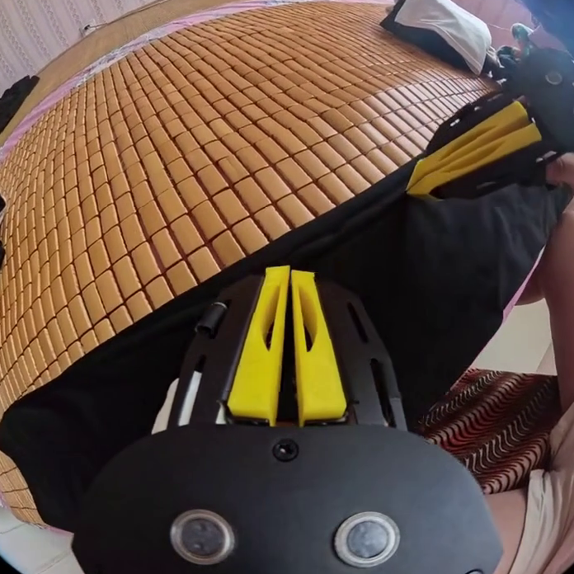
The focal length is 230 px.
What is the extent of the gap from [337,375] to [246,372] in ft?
0.097

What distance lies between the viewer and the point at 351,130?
0.757ft

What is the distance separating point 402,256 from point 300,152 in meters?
0.152

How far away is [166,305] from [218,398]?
0.144 metres

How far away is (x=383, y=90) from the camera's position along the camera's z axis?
9.80 inches

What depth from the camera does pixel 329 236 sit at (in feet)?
0.634

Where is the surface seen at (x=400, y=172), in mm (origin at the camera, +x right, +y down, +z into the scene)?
(122, -120, 211)

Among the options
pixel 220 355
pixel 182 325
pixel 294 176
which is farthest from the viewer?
pixel 294 176

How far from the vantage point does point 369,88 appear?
0.250 metres

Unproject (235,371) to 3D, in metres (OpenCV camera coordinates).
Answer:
(-0.017, 0.028, 0.073)

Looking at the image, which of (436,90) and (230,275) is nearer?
(230,275)

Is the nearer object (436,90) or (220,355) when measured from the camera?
(220,355)

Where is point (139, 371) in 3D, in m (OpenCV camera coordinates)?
(-0.121, 0.071, 0.163)

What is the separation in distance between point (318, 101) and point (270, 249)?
22.8 centimetres

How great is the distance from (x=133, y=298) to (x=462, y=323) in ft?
1.004

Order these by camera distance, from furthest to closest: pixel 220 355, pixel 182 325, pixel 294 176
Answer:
pixel 294 176 → pixel 182 325 → pixel 220 355

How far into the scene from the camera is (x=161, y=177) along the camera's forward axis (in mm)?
218

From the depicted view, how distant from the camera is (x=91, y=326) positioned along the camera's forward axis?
0.595ft

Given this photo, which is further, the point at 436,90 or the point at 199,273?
the point at 436,90

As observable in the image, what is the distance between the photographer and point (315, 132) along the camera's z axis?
0.757 ft

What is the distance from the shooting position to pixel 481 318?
7.10 inches

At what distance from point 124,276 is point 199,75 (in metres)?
0.343

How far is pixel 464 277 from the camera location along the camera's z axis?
7.28 inches
